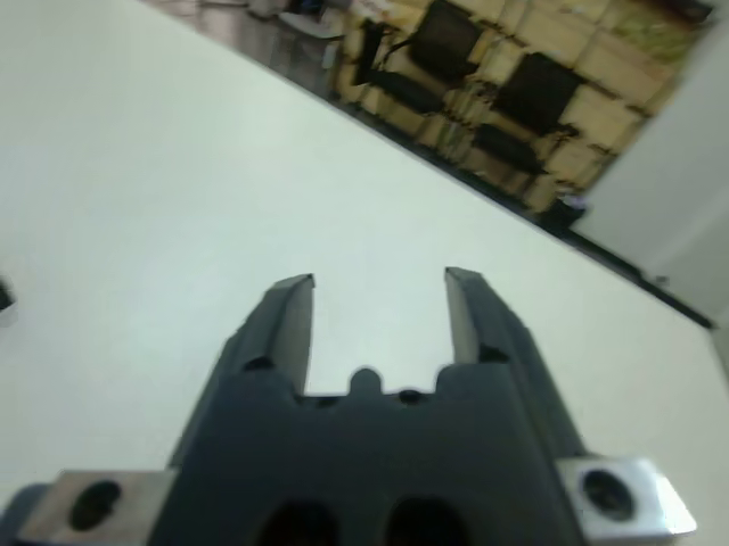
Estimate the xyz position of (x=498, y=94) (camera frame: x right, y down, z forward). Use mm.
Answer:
(791, -1274, 2178)

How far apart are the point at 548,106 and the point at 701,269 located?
56.93 inches

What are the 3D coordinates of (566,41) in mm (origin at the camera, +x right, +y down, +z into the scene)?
(1152, -1515, 2009)

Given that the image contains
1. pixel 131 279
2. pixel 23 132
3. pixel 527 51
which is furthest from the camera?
pixel 527 51

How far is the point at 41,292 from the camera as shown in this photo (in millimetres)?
213

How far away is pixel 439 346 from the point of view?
31.5 cm

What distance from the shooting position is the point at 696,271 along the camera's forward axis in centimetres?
216.9

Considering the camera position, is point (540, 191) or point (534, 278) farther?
point (540, 191)

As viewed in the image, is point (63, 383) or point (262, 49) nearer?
point (63, 383)

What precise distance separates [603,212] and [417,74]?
5.203 feet

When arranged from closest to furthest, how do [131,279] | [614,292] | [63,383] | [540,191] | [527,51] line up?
1. [63,383]
2. [131,279]
3. [614,292]
4. [527,51]
5. [540,191]

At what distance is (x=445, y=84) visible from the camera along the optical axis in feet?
7.37

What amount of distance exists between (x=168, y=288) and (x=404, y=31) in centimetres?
266.8

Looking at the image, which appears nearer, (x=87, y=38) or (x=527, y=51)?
(x=87, y=38)

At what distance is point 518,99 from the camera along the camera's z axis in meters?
2.13

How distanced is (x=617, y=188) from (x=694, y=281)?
2.630ft

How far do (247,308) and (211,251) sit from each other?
6.8 cm

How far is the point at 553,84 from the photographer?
6.675 feet

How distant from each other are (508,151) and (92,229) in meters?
2.21

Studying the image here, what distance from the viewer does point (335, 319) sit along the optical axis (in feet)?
0.95

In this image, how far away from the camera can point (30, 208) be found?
25.0cm

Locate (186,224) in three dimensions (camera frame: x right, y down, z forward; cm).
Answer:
(-16.9, -6.0, 30.1)

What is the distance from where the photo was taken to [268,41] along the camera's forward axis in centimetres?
280.9
